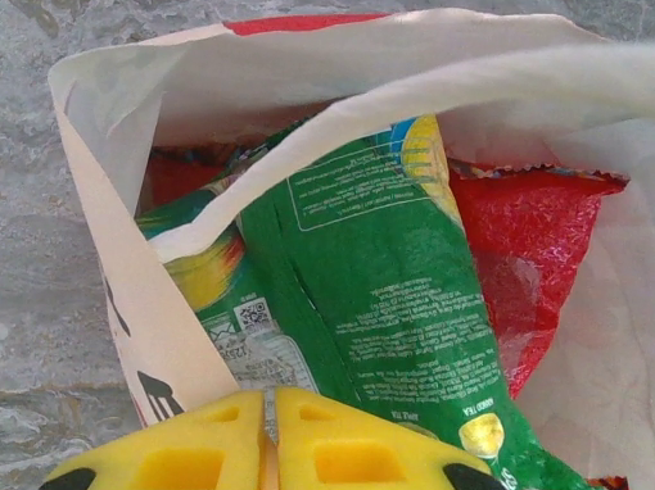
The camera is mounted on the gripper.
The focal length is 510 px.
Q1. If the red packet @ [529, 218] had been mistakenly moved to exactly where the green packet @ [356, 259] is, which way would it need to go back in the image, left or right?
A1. Right

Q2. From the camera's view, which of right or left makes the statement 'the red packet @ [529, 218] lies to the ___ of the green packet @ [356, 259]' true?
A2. Right

